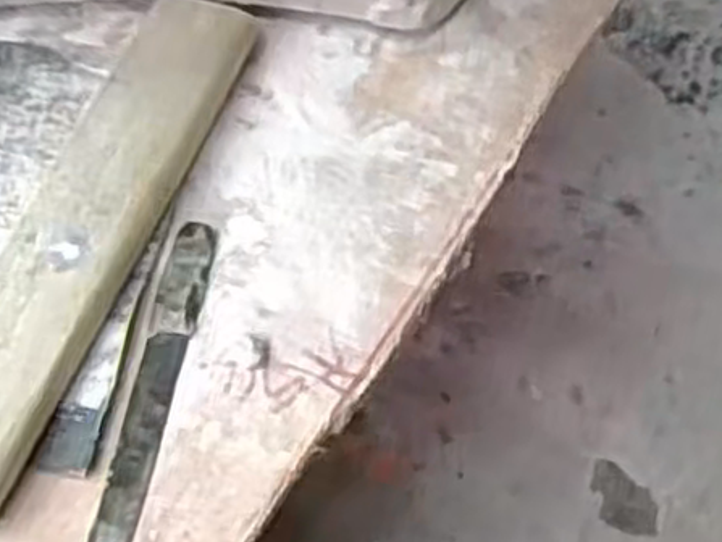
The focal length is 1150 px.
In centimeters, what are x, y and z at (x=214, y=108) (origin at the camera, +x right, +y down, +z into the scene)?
(-5.0, -5.6, 39.3)

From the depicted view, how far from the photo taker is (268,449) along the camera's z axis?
0.333 metres

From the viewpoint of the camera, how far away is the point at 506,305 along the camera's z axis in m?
0.673

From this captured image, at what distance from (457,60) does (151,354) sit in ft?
0.517

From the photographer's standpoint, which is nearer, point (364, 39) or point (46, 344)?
point (46, 344)

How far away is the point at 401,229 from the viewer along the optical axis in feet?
1.236

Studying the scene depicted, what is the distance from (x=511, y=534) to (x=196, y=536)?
315 mm

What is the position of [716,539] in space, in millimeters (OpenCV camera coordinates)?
(183, 139, 598)

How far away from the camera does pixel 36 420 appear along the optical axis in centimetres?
32.2

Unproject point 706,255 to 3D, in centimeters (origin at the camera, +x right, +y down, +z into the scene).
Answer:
(20.7, -0.9, 69.7)

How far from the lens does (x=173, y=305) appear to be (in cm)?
35.5

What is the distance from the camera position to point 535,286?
680mm

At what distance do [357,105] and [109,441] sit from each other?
0.485 ft

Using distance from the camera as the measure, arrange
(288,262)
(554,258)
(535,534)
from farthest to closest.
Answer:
(554,258), (535,534), (288,262)

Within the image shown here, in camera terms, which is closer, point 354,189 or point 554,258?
point 354,189

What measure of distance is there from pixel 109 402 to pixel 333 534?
11.28 inches

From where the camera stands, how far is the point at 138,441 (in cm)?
33.3

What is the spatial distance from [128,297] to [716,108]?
1.696 ft

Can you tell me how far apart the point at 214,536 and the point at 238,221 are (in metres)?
0.107

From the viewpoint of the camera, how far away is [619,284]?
2.243 feet

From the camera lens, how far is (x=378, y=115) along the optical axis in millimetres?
403

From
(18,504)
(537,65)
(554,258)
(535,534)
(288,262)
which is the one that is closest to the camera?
(18,504)

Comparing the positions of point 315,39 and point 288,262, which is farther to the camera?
point 315,39
